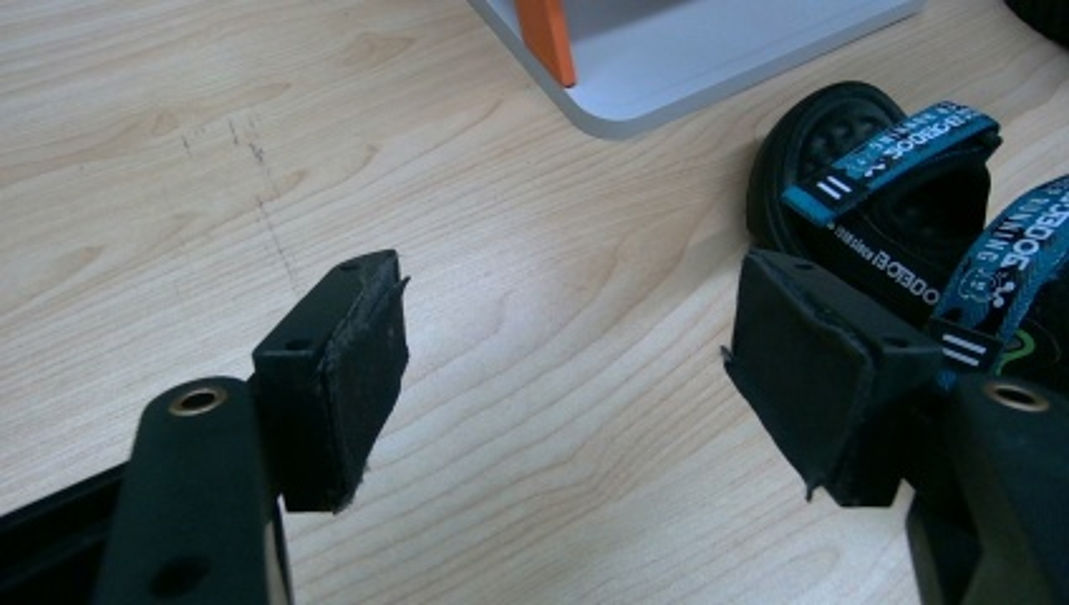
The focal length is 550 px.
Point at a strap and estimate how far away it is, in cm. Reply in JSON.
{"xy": [936, 129], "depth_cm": 18.3}
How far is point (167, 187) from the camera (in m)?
0.23
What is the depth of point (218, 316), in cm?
20.4
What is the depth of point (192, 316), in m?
0.20
